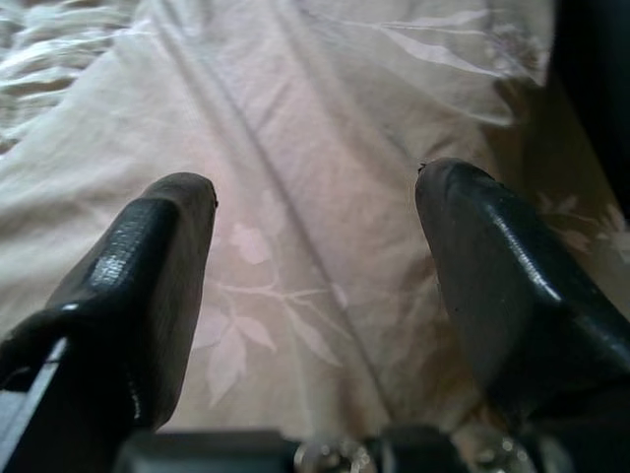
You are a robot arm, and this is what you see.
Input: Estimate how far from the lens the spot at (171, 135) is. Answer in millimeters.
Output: 271 millimeters
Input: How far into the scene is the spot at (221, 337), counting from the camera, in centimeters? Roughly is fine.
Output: 21 centimeters
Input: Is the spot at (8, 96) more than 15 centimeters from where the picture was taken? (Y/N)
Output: Y
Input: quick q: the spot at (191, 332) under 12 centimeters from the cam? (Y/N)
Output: Y
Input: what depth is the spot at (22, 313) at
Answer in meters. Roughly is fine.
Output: 0.22 meters
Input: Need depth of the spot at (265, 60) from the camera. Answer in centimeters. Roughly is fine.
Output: 29 centimeters
